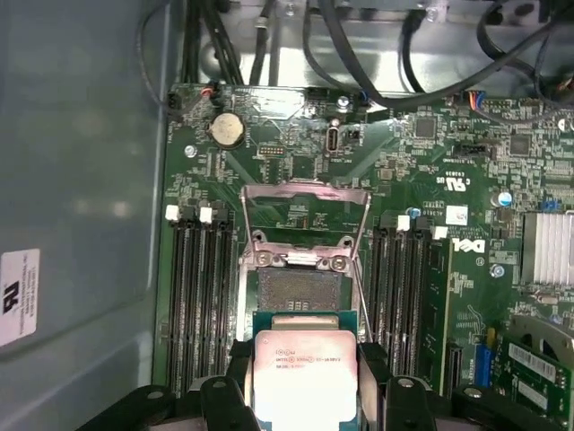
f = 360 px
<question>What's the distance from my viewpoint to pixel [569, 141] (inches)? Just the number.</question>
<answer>8.5</answer>
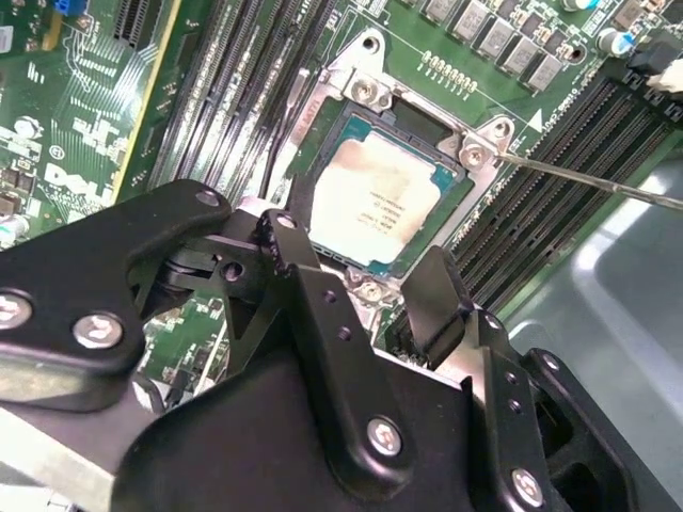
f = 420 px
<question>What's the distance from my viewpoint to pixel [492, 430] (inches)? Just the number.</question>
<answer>3.0</answer>
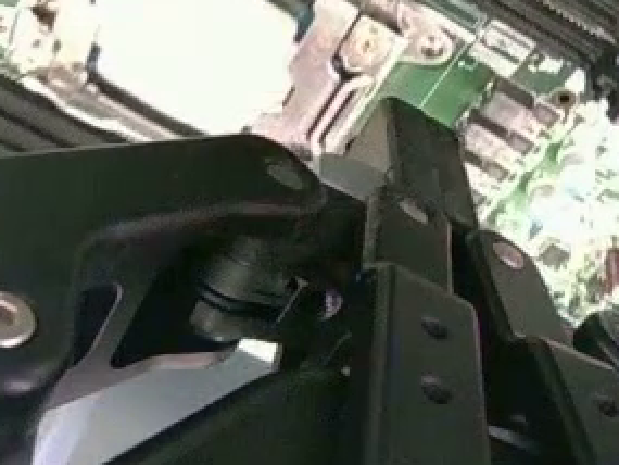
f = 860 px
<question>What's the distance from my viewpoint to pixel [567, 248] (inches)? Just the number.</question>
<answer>8.8</answer>
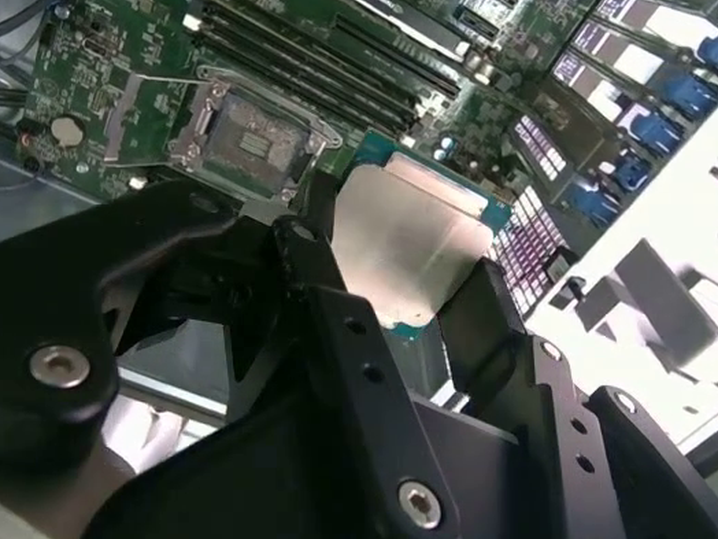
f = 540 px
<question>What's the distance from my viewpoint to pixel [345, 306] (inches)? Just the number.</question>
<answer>3.5</answer>
